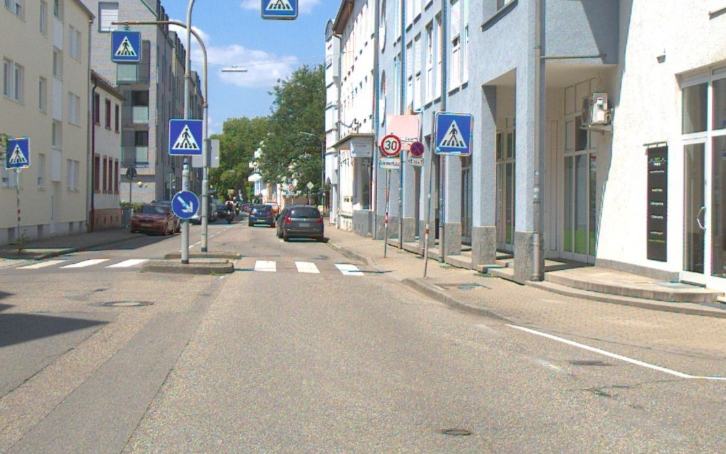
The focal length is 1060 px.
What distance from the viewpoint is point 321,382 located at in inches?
367

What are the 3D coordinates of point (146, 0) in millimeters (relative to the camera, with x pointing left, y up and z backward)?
(16206, 16153, -79068)

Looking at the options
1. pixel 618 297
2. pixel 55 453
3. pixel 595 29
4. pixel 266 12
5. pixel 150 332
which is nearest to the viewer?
pixel 55 453

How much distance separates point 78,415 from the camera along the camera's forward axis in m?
7.83

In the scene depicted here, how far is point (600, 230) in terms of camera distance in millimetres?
20764

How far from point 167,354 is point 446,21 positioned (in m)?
18.6

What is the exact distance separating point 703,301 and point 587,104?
19.4 feet

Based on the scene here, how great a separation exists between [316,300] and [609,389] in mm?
8946

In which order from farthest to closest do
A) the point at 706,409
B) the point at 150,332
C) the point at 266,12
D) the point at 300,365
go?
the point at 266,12, the point at 150,332, the point at 300,365, the point at 706,409

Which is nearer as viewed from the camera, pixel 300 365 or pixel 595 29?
pixel 300 365

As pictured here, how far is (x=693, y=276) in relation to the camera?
54.8ft

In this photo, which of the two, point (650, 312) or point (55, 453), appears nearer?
point (55, 453)

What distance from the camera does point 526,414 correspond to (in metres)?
7.91

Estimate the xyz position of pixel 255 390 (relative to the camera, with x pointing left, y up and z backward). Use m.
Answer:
(0.91, -1.31, -9.00)

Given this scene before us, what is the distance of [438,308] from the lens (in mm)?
16535

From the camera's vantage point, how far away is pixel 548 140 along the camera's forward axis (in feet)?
78.8

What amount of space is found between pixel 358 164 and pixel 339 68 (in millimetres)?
12258

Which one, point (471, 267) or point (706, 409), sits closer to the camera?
point (706, 409)

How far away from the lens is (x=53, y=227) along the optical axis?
4334 centimetres

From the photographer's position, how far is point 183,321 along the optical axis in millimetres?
13967

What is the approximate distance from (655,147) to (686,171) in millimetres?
2773

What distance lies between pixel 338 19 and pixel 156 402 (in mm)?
52339

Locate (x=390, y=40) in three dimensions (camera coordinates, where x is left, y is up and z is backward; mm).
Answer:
(-1041, 6655, -39593)
